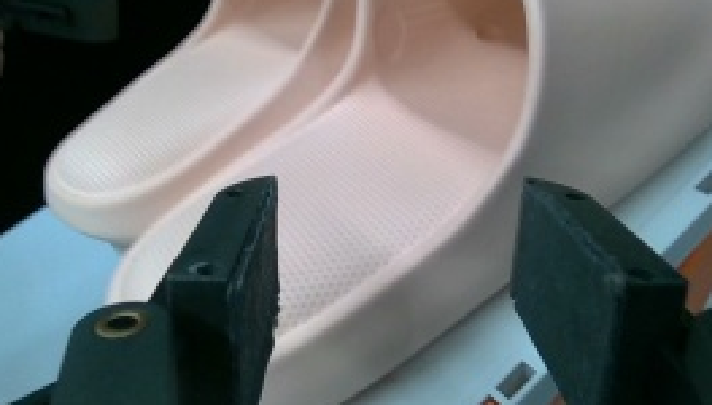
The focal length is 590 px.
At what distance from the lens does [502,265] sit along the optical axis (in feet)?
0.51

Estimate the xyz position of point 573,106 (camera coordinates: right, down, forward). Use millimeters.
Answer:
(55, -24, 150)

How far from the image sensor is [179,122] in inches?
8.71

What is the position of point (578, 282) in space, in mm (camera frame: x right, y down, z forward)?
(30, 11, 81)

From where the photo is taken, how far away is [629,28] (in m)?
0.15

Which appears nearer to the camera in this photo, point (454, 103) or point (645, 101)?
point (645, 101)

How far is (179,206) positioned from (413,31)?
0.340ft

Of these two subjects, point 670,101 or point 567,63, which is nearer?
point 567,63

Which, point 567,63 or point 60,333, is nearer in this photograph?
point 567,63

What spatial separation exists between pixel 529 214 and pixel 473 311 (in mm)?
73

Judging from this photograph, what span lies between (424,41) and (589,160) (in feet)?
0.27

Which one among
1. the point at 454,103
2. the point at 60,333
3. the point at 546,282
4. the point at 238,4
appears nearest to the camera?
the point at 546,282

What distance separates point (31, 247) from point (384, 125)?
1.593 feet

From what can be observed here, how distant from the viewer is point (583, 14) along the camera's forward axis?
0.479 feet

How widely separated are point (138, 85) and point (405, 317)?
6.80 inches

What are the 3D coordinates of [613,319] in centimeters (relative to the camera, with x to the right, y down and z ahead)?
(3.1, 1.4, 7.2)

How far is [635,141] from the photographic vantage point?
0.16 meters

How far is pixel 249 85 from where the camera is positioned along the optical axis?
23.5cm

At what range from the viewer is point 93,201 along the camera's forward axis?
0.678 feet

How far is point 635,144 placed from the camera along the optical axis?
165 millimetres

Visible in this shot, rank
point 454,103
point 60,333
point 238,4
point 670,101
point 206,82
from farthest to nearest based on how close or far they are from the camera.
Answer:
1. point 60,333
2. point 238,4
3. point 206,82
4. point 454,103
5. point 670,101

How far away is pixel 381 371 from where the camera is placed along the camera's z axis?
152 millimetres
